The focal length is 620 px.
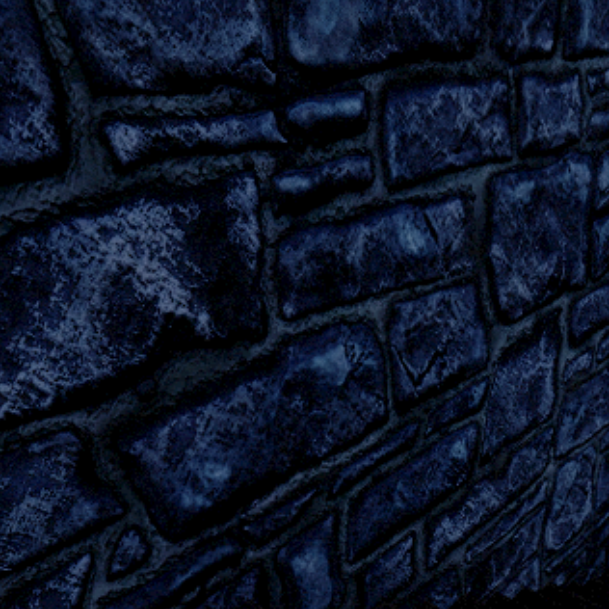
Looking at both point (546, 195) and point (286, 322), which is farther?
point (546, 195)

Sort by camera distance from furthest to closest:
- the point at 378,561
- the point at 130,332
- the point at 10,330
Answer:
the point at 378,561 > the point at 130,332 > the point at 10,330

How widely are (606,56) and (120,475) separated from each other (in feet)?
11.4

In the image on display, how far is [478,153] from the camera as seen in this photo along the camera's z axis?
10.2 feet

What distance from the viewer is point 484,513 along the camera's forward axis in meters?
3.70

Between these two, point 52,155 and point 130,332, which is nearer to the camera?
point 52,155

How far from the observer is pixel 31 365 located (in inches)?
71.5

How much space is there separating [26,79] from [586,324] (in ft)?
12.0

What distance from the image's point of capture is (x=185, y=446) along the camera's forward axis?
86.4 inches

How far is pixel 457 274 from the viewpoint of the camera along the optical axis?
3130mm

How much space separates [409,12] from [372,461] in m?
1.91

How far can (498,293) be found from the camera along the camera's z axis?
3.40 m

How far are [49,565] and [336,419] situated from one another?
1.30m

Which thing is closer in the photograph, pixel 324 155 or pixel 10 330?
pixel 10 330

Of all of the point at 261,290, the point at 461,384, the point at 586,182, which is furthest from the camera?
the point at 586,182

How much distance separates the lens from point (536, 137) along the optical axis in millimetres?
3403

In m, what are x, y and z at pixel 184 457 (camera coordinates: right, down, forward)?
(-0.44, 0.57, 2.20)

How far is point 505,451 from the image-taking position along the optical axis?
375 cm

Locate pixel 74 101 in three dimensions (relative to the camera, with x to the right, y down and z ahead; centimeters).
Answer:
(-63, -54, 184)

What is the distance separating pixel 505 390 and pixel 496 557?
1221mm

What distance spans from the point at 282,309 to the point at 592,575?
14.8 feet

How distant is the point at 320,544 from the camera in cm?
274

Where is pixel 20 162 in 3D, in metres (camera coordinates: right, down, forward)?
(-0.76, -0.36, 1.76)
